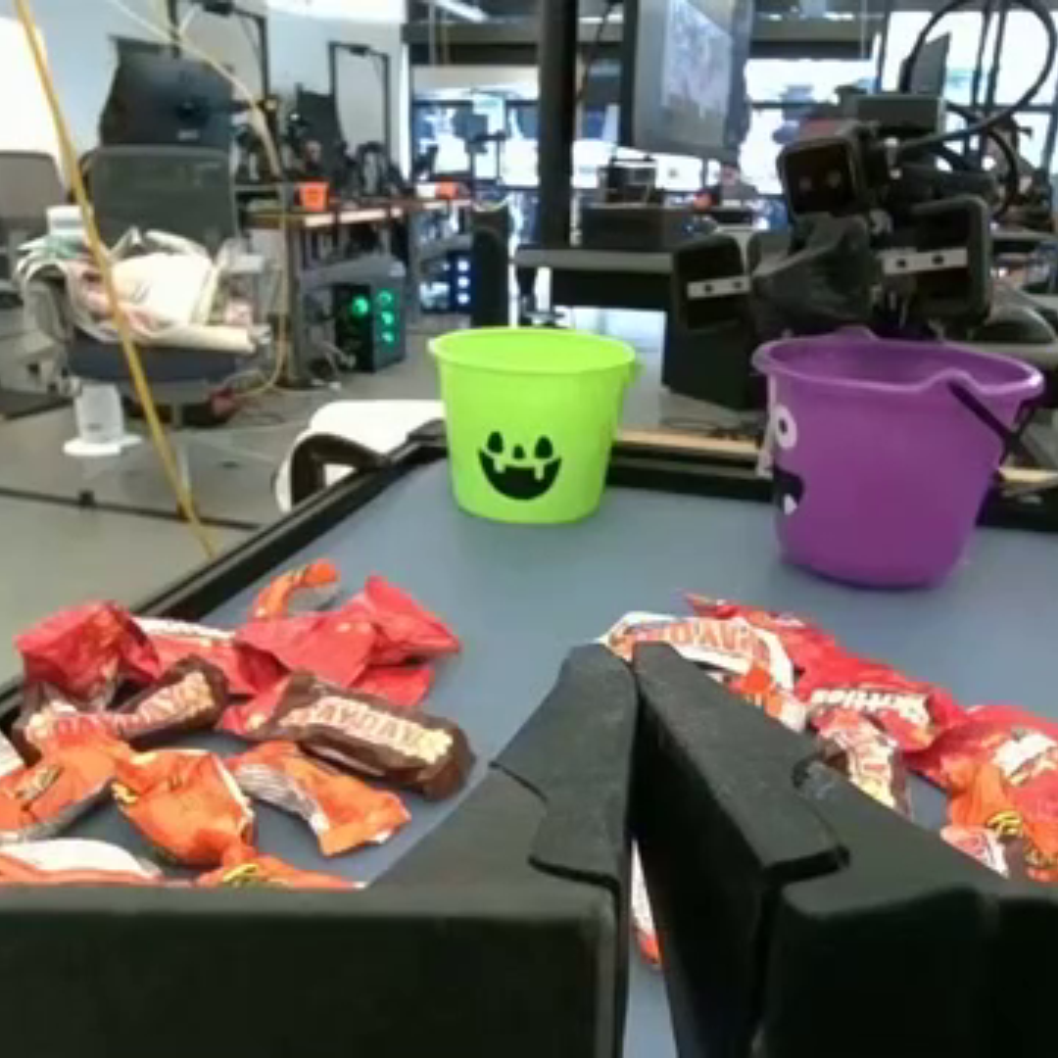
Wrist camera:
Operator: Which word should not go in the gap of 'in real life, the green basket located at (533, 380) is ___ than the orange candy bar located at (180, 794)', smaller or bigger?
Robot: smaller
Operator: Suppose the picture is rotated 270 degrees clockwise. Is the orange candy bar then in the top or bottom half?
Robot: bottom
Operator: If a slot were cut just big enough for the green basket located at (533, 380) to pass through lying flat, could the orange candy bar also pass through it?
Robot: yes
